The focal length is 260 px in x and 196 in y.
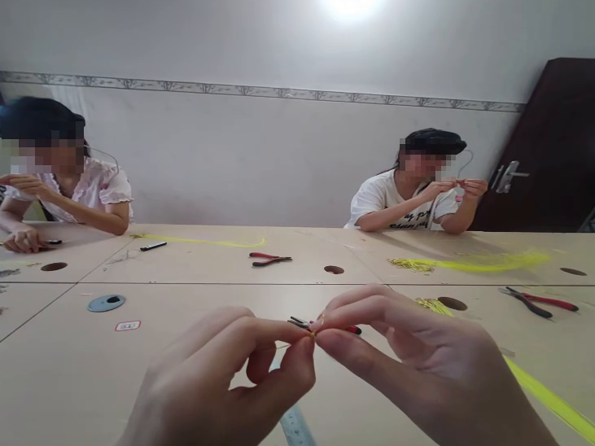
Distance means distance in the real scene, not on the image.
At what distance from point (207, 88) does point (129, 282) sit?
5.929 ft

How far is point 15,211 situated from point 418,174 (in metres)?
1.56

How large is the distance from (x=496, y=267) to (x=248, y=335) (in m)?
0.96

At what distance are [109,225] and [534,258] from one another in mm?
1441

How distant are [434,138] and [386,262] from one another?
2.265ft

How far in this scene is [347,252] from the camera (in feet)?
2.79

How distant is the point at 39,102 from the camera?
64.6 cm

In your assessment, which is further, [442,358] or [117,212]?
[117,212]

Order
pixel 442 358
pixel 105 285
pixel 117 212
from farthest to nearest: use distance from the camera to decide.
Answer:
pixel 117 212
pixel 105 285
pixel 442 358

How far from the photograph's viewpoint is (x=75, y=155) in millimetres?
731

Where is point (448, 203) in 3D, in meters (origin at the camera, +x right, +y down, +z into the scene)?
(0.659, -0.113, 1.250)

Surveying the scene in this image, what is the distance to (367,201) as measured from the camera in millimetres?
1177

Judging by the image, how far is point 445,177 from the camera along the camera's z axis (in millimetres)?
1143

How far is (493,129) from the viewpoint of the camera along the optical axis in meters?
2.18

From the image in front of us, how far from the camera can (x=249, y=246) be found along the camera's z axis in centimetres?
82.0

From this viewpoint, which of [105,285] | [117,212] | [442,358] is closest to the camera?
[442,358]

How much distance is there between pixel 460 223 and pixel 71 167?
142.0 cm

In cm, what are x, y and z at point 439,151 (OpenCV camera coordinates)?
(53.8, -36.3, 109.3)

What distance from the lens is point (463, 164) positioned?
1145 millimetres

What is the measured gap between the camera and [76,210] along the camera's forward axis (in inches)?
27.66

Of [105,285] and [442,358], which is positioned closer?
[442,358]

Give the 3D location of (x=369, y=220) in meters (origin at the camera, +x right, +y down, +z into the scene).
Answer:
(0.281, -0.012, 1.091)
